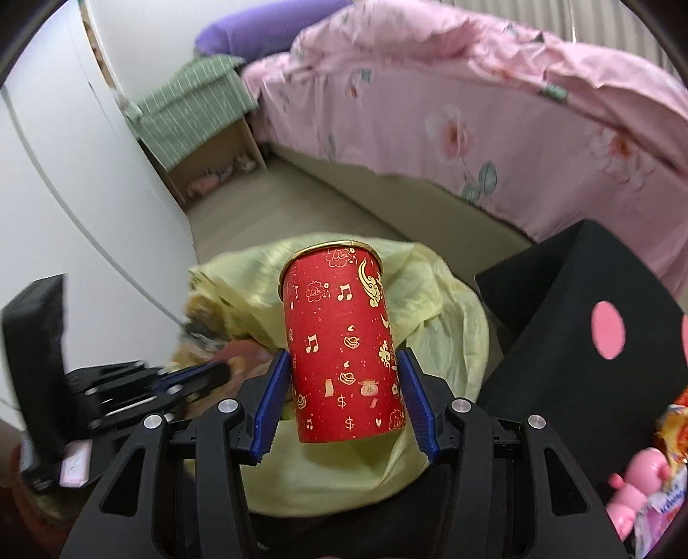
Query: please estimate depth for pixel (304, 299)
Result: around 12.3 centimetres
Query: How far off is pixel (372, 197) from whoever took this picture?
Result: around 83.5 centimetres
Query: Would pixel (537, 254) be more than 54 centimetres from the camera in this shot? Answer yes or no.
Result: no
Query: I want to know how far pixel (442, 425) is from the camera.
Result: around 7.1 centimetres
